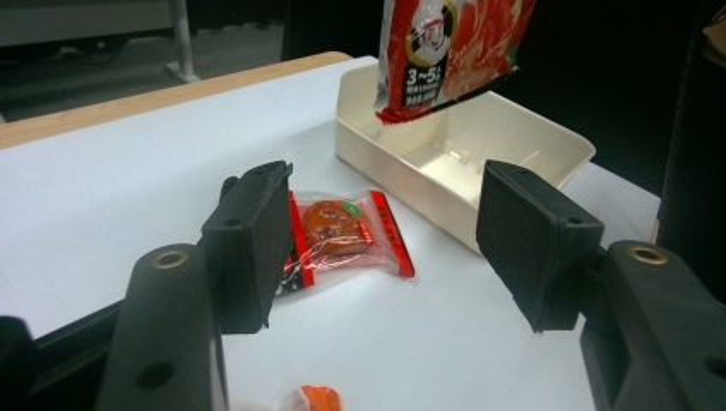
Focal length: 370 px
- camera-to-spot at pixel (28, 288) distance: 24 cm
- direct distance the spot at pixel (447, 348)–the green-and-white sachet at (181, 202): Not visible
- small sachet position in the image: (343, 232)
